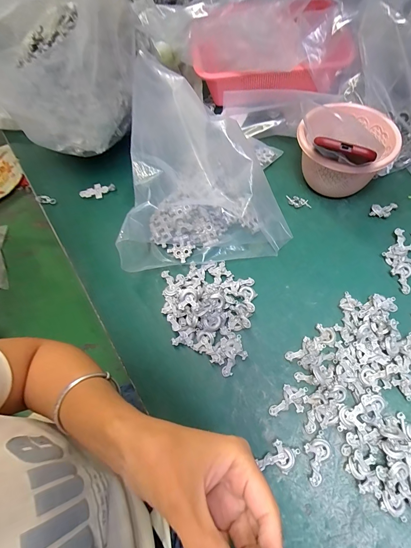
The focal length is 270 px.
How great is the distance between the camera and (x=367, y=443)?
0.894ft

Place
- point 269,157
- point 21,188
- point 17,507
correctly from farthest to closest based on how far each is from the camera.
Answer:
point 21,188 > point 269,157 > point 17,507

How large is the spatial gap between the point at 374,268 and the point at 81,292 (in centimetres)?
130.1

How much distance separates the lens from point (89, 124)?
49.0cm

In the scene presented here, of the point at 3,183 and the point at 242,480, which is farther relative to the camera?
the point at 3,183

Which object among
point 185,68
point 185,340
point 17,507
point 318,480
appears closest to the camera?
point 17,507

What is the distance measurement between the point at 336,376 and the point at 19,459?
310 mm

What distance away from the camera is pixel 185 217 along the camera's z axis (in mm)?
427

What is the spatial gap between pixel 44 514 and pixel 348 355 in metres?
0.328

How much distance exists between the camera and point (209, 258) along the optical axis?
0.419 m

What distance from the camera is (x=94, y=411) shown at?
0.224 meters

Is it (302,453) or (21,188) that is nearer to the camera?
(302,453)

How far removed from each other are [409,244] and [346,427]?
0.940 feet

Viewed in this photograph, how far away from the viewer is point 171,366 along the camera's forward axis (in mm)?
355

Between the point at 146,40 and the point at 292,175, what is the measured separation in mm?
346

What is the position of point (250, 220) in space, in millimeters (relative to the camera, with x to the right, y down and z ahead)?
(75, -81, 434)

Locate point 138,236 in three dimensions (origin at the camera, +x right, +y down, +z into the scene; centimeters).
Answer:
(-9.9, -5.5, 44.8)

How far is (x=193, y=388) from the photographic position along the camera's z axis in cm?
33.6

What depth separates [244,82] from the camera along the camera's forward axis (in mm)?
530

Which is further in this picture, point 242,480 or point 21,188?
point 21,188

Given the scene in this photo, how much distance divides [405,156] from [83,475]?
2.103 ft

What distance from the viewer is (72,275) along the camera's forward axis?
4.540 ft

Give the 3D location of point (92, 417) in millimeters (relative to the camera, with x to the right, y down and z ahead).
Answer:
(-86, 115, 222)
